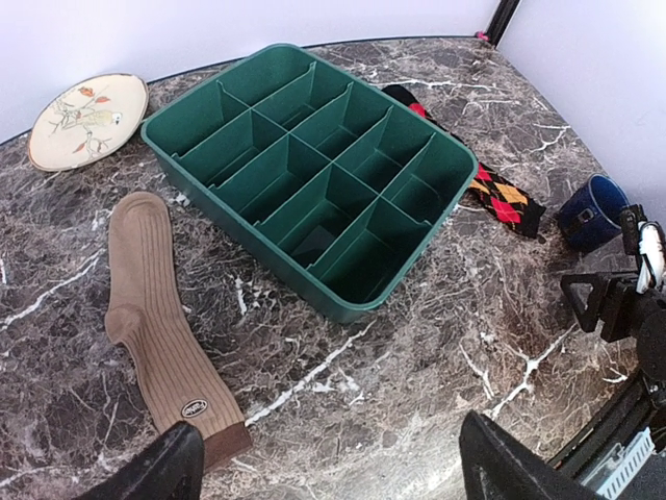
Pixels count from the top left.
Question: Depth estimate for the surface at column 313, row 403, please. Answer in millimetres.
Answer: 314

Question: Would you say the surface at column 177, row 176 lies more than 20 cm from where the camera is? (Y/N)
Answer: Y

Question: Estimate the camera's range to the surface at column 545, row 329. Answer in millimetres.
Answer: 371

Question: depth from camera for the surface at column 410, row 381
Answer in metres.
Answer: 0.332

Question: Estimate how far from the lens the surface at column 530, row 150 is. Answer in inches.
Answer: 20.1

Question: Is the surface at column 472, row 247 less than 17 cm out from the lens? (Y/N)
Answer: N

